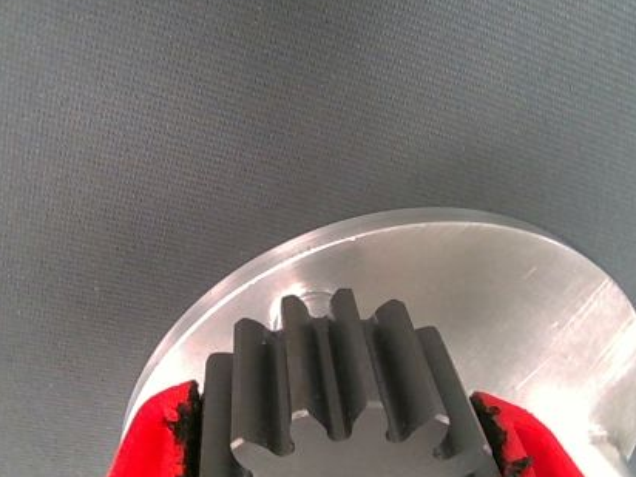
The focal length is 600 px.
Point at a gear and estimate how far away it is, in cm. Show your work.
Location: (351, 470)
Opposite edges: (202, 451), (486, 442)
Apparent span = sqrt((486 - 202)**2 + (451 - 442)**2) = 284 px
True span ~ 3.6 cm
Depth = focal length * true span / apparent span = 600 * 3.6 / 284 = 7.6 cm
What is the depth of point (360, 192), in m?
0.12
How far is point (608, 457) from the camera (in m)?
0.15
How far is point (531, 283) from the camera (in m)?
0.12
